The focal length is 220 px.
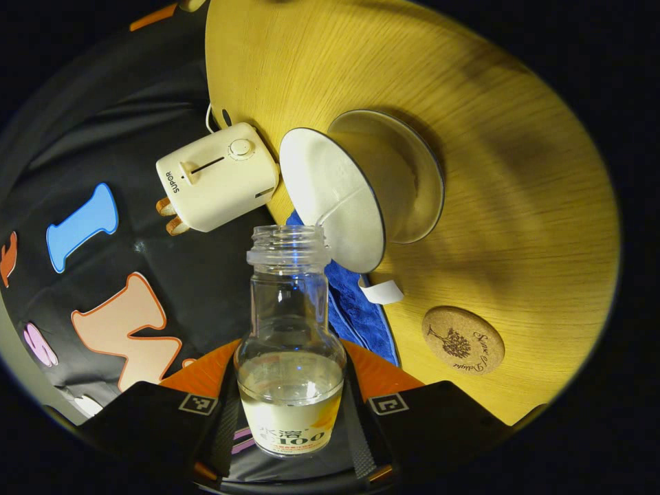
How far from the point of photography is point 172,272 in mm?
366

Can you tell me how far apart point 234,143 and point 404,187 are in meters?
0.231

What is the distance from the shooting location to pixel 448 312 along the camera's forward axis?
0.158 meters

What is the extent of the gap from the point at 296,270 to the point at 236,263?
0.384m

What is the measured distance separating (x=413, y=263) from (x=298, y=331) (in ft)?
0.412

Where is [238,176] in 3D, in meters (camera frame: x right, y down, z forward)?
(-0.113, -0.104, 0.248)

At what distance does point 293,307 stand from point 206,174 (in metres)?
0.235

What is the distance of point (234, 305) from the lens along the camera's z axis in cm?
41.2

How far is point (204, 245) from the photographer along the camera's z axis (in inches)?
15.86

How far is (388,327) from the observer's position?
275 mm

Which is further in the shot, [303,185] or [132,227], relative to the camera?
[132,227]

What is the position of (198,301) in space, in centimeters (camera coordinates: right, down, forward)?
(-26.6, 12.8, 38.0)

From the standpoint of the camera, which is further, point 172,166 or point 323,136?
point 172,166

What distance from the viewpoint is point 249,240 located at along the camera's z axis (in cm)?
44.8

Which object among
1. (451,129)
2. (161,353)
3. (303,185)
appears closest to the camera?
(451,129)

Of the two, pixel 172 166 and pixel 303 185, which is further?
pixel 172 166

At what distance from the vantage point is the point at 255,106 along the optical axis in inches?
9.10

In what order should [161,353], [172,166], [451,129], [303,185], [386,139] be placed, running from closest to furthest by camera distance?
[451,129] < [386,139] < [303,185] < [172,166] < [161,353]

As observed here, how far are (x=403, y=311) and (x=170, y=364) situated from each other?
0.471m

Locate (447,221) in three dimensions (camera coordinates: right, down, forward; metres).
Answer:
(0.076, -0.019, 0.126)

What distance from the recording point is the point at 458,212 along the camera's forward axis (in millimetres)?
114

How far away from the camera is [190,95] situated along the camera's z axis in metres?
0.424
